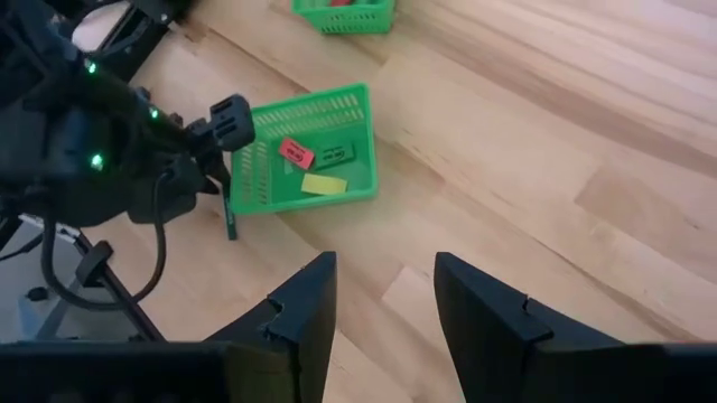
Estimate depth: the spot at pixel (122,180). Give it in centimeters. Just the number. 25.9
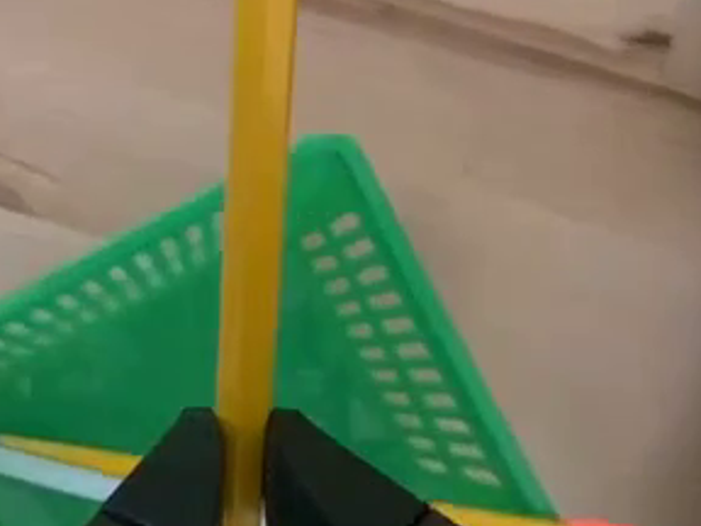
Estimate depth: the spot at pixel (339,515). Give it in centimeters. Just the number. 7.5
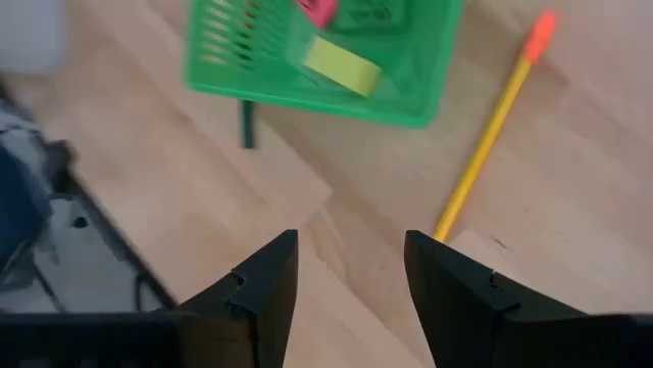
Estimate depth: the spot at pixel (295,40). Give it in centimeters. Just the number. 23.0
